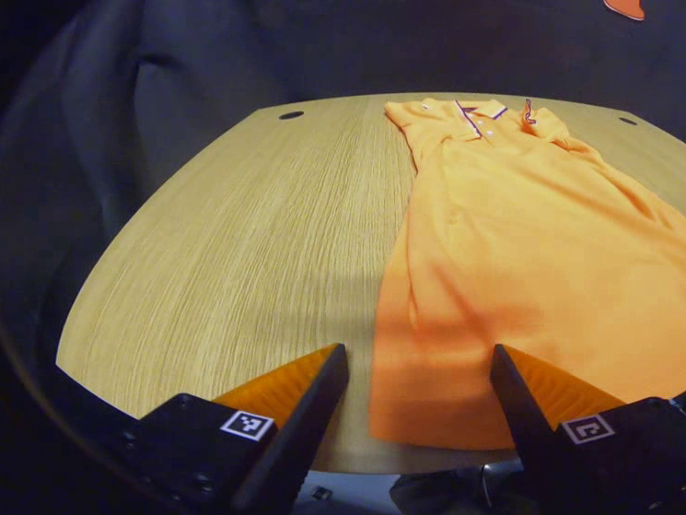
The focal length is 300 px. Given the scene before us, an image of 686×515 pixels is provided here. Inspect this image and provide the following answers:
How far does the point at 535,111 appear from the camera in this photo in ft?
1.255

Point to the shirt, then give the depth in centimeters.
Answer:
(531, 265), 18.2 centimeters

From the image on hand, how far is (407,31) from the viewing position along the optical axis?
0.484 m

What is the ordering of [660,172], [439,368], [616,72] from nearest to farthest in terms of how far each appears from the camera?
[439,368], [660,172], [616,72]

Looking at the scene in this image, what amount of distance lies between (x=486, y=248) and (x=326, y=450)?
0.637 ft

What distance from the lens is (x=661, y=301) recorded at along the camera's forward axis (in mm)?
121

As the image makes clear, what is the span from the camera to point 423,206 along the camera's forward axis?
0.814 feet

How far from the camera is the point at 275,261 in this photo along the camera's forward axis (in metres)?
0.248

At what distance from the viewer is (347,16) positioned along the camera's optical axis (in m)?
0.469

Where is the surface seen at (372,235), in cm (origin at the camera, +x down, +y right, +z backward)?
(-2.1, 2.5, -24.9)

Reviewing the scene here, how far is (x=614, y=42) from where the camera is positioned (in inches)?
11.89

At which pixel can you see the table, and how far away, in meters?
(247, 237), 0.279 meters

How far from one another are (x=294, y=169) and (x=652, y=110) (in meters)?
1.084

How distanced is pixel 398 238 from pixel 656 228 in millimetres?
261

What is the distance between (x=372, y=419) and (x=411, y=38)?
77.7 cm

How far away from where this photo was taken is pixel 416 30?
0.477m

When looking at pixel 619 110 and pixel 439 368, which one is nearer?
pixel 439 368

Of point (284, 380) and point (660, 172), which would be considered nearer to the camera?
point (284, 380)

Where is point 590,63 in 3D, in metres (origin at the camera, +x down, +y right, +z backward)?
(-0.589, 0.606, -0.394)
